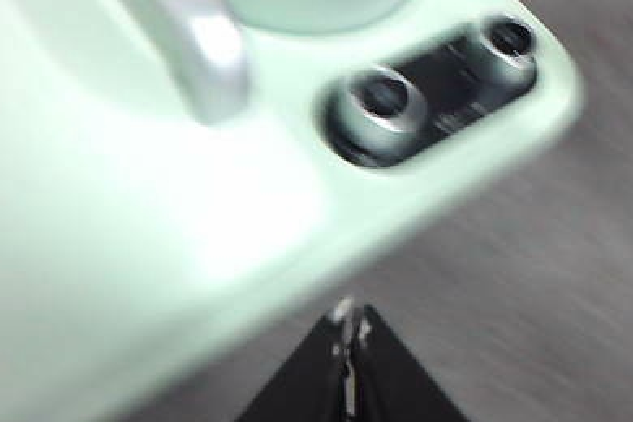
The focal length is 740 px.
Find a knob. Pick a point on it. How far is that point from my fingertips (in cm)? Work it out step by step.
Where the fingertips would meet: at (355, 331), depth ≈ 12.3 cm
Knob: at (378, 112), depth ≈ 31.7 cm
Forward = object depth - fingertip depth = 31.7 - 12.3 = 19.4 cm
Right of the fingertips ≈ 1.1 cm
Down from the fingertips ≈ -4.8 cm
Total distance = sqrt(forward^2 + right^2 + down^2) = sqrt(19.4^2 + 1.1^2 + (-4.8)^2) = 20.0 cm
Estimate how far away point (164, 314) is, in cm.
23.0
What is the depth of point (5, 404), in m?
0.203
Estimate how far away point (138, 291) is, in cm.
22.9
